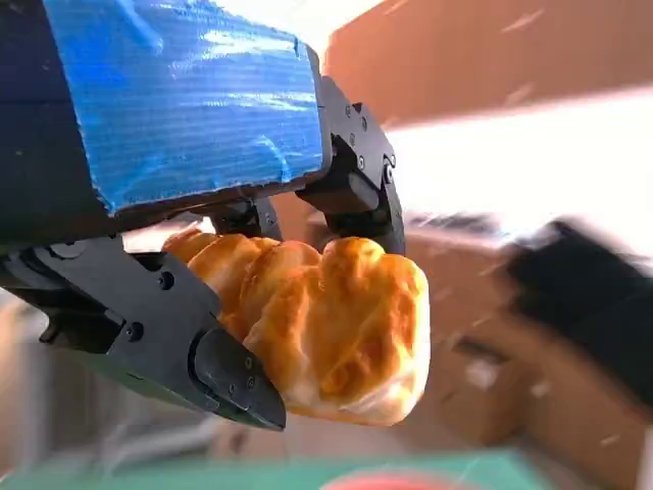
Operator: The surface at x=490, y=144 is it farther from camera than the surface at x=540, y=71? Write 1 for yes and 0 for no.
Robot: 1
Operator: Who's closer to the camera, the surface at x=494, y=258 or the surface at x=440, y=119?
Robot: the surface at x=494, y=258
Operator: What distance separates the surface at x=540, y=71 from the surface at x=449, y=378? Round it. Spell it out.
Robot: one hundred sixty-two centimetres
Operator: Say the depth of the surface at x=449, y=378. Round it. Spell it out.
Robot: two hundred fourteen centimetres
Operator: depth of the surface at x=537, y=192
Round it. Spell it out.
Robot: two hundred three centimetres
